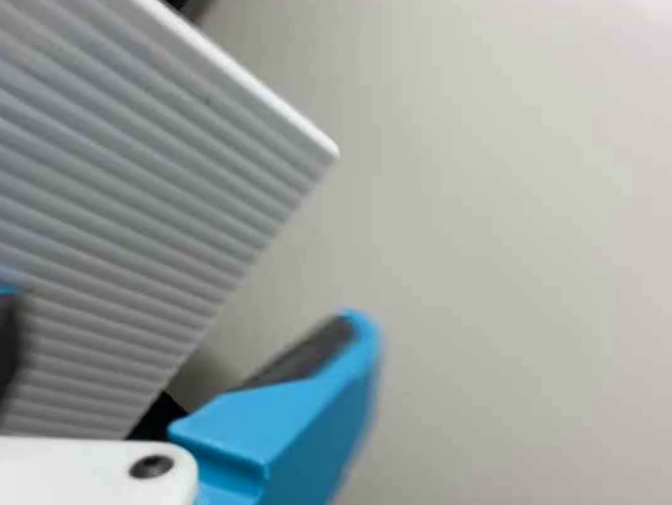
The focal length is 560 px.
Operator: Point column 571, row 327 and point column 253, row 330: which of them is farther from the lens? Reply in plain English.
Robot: Point column 253, row 330 is further.
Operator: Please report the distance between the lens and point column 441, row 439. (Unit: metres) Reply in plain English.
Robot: Looks like 0.842 metres.
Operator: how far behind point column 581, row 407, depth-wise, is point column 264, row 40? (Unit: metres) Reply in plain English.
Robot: Roughly 0.147 metres farther from the camera.
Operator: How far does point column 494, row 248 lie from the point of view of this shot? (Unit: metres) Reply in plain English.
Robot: 0.830 metres, roughly.
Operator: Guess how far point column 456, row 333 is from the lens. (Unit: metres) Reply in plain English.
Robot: About 0.840 metres from the camera.
